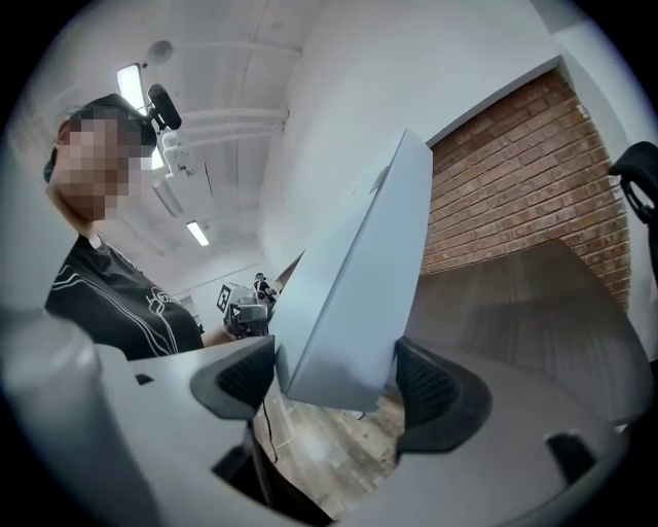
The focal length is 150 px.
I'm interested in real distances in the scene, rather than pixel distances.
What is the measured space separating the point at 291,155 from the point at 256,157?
106.9 centimetres

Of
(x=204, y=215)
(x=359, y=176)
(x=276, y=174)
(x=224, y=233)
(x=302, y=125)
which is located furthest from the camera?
(x=224, y=233)

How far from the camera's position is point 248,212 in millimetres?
3510

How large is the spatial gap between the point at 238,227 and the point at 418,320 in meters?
4.660

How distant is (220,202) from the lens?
8.883 ft

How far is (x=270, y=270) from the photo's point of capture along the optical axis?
422.7cm

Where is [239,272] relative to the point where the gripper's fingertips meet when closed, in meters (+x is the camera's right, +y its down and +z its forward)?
(-2.703, 0.250, 4.092)

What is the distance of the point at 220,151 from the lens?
1718 mm

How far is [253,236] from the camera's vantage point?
463.5cm

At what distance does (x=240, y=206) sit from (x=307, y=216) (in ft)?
7.971

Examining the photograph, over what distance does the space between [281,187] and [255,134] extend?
788 mm

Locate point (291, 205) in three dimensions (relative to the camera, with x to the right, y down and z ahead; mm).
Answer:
(-516, -749, 1947)

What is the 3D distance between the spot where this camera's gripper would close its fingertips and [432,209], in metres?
0.992

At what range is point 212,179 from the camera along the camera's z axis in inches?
82.86

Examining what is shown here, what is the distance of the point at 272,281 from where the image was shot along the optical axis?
4.363m

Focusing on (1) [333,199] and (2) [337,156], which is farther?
(1) [333,199]

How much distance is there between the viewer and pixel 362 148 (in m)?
0.867

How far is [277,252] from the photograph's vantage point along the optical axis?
3.189 metres

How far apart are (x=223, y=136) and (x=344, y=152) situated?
1492 millimetres

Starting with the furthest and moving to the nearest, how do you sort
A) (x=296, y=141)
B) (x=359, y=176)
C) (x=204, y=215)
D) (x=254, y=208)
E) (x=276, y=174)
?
(x=254, y=208), (x=204, y=215), (x=276, y=174), (x=296, y=141), (x=359, y=176)

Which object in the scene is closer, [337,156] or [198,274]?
[337,156]

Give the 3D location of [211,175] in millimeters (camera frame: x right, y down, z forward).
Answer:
(-1999, -1452, 2019)

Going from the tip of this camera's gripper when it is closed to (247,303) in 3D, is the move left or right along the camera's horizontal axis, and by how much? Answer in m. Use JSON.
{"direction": "left", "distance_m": 0.167}

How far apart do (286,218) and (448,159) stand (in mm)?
2054

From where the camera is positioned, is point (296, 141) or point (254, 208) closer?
point (296, 141)

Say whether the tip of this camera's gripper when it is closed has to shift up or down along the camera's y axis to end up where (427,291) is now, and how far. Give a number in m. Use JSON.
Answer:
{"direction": "down", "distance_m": 0.100}

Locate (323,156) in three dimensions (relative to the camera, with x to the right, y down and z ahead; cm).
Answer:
(-6.1, -89.8, 117.5)
